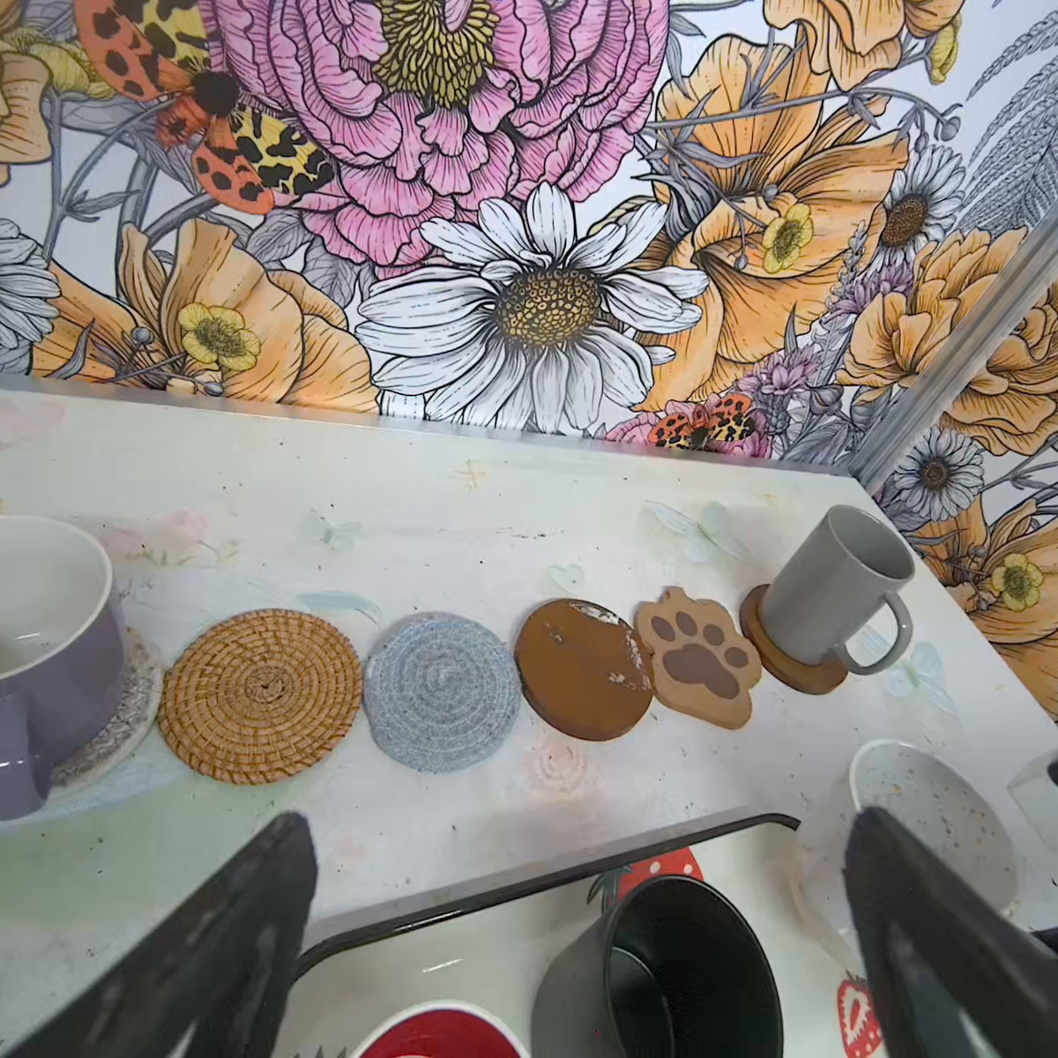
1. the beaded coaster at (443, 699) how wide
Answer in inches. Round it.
about 4 in
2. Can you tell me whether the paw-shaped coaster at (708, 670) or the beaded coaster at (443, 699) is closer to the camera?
the beaded coaster
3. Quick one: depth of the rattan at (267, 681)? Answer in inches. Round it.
about 14 in
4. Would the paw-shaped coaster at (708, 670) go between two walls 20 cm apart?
yep
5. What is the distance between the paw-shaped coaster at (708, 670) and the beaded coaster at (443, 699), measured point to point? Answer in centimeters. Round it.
about 22 cm
